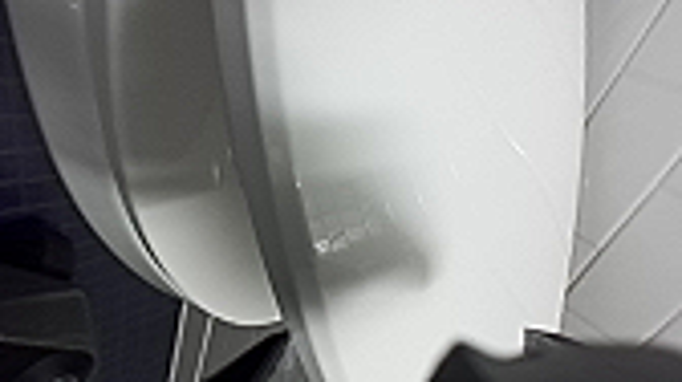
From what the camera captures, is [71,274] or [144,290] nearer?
[71,274]

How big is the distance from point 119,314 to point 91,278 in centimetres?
15.5

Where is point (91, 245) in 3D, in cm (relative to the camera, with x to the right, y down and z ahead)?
(-47.1, 8.6, 69.6)

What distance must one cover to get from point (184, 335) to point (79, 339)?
0.498 m

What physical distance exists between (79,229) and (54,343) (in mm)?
246

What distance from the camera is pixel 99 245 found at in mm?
707

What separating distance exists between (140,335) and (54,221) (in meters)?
0.440

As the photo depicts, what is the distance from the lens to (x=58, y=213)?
0.618 meters

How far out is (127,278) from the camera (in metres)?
0.802

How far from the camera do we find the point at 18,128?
1.684 ft

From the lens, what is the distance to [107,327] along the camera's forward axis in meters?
0.835

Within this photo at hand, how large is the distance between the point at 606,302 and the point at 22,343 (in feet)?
2.244

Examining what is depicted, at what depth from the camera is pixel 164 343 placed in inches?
40.46

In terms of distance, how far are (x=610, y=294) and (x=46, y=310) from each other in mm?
720

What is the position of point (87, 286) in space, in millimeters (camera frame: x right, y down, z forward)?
(-503, 172, 731)

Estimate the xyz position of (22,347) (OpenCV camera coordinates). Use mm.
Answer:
(-386, 180, 444)

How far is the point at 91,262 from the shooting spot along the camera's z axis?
2.351 ft

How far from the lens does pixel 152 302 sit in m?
0.905

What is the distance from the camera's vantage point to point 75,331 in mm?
519
